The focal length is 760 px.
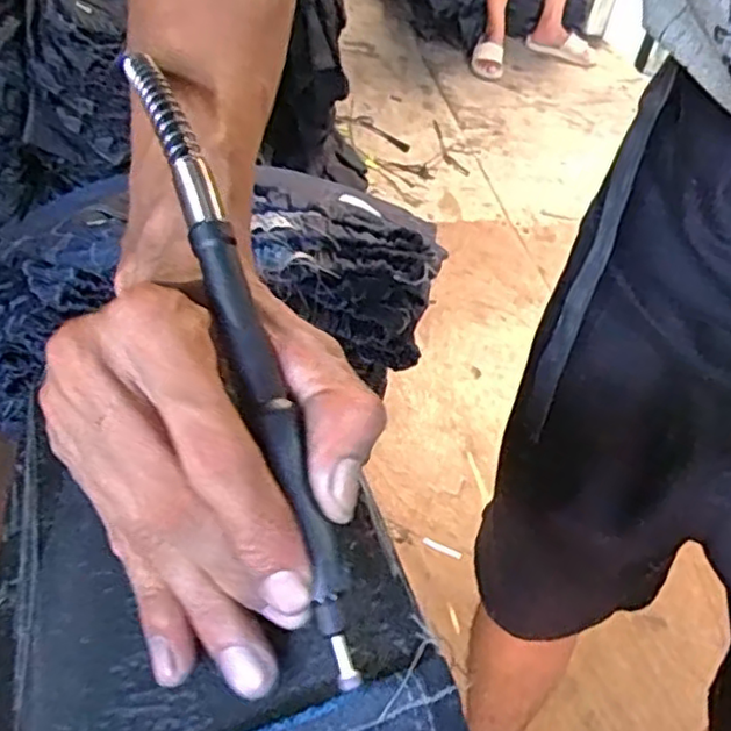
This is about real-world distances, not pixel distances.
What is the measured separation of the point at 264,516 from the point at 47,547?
0.323 feet

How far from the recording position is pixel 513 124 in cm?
260.0

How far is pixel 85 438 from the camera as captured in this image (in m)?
0.221

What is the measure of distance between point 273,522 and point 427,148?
2372 mm

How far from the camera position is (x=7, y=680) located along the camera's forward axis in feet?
0.741

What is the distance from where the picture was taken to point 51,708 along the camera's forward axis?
22.0 centimetres

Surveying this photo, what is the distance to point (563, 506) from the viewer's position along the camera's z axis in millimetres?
558

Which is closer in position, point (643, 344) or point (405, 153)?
point (643, 344)

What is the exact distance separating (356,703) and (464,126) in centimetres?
255.4

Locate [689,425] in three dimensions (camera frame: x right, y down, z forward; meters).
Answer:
(0.200, 0.037, 0.467)

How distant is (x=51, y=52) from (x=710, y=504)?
1.174 meters

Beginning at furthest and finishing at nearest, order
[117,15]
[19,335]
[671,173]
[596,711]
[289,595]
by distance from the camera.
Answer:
[117,15], [596,711], [19,335], [671,173], [289,595]

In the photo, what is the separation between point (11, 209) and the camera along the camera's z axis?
1.334 m

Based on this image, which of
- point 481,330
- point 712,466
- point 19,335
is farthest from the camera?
point 481,330

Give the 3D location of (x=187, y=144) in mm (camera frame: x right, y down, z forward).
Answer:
(-59, -73, 250)

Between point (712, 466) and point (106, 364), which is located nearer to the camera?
point (106, 364)

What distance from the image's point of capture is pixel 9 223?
1334 mm

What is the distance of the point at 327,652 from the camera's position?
0.756ft

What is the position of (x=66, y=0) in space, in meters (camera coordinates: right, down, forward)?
(-0.484, -0.591, 1.224)

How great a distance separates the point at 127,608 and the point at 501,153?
2.384 metres

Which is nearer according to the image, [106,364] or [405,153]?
[106,364]

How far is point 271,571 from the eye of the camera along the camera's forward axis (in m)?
0.208

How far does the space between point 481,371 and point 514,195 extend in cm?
80.0
